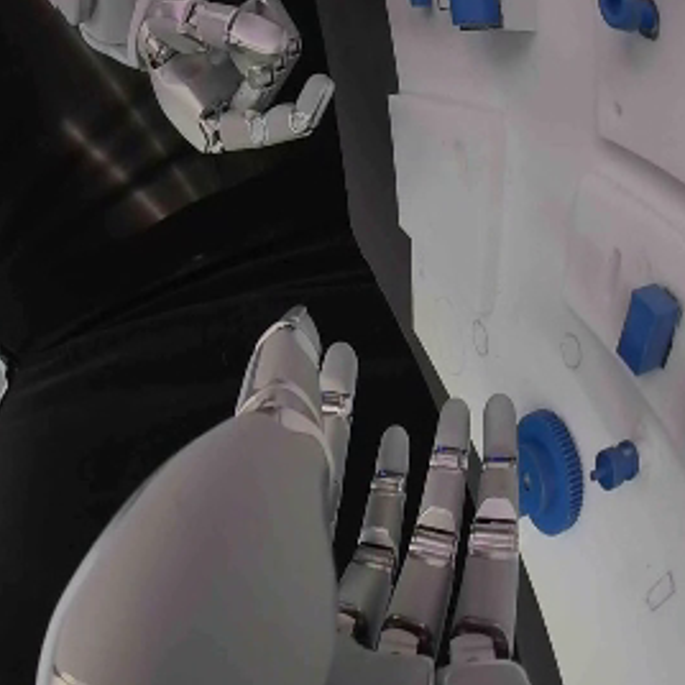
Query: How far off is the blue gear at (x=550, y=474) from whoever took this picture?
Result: 182 mm
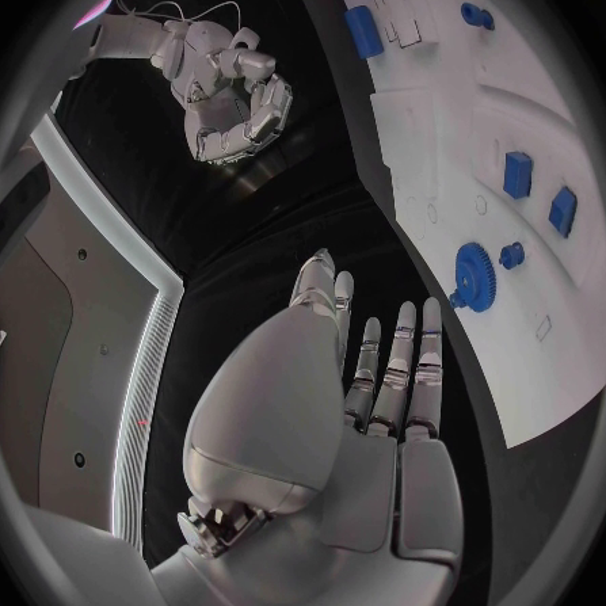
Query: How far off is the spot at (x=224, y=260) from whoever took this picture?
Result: 1217 mm
